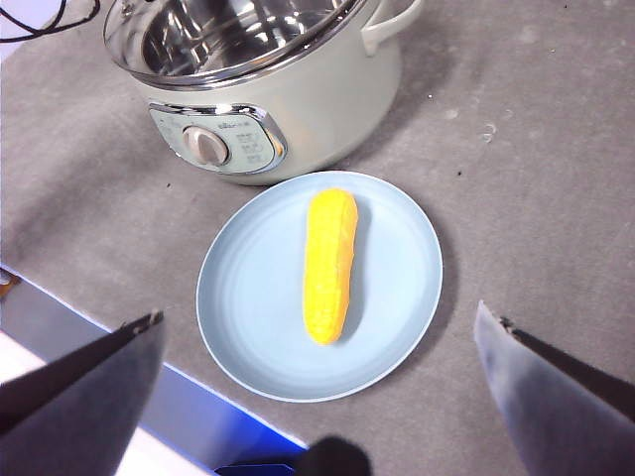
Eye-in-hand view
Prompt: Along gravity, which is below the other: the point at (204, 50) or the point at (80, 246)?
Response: The point at (80, 246) is lower.

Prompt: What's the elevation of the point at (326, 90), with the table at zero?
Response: It's 3.9 inches up.

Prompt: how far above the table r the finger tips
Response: The tips are 8.2 inches up.

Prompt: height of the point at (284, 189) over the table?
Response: Its height is 0.8 inches.

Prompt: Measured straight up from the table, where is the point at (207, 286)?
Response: It's 0.7 inches up.

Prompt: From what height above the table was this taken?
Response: It's 13.1 inches up.

